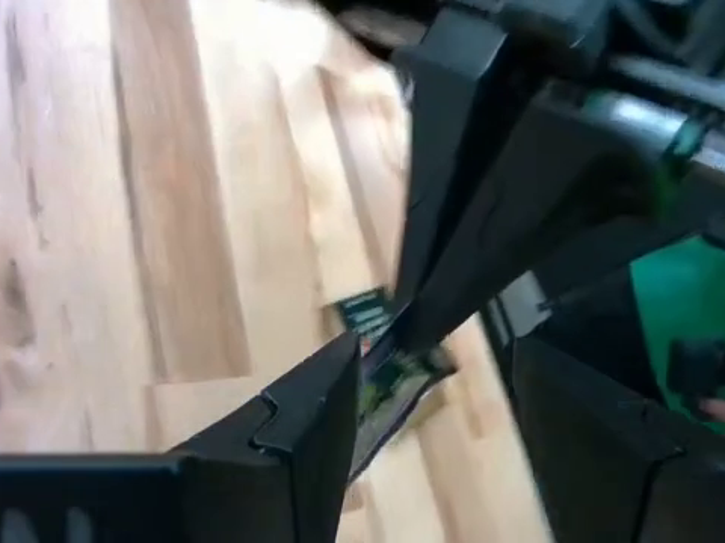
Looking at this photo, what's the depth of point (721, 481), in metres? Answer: 0.045 metres
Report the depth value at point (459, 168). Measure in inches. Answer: 4.6 inches
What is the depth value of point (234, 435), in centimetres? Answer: 6.3 centimetres
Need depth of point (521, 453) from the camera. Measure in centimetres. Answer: 30.6 centimetres
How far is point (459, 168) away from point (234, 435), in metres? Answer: 0.081 metres
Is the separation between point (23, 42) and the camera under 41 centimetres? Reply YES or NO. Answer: YES
